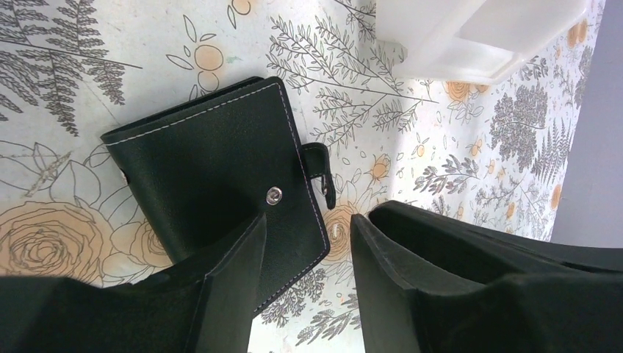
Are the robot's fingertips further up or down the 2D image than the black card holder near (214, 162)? Down
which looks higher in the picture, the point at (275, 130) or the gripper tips The point at (275, 130)
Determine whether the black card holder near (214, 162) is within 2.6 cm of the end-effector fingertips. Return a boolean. False
